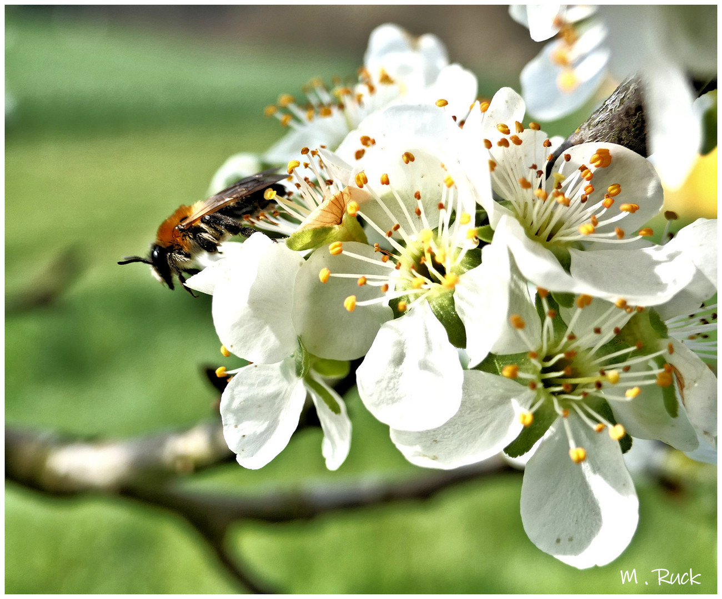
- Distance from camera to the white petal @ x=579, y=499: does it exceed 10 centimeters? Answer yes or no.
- No
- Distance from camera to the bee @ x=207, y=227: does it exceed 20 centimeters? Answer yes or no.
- No
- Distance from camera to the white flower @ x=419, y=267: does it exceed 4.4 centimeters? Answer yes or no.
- Yes
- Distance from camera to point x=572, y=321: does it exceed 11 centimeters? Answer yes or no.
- No
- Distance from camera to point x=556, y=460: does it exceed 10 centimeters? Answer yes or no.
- No
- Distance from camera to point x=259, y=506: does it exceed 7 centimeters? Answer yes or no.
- Yes
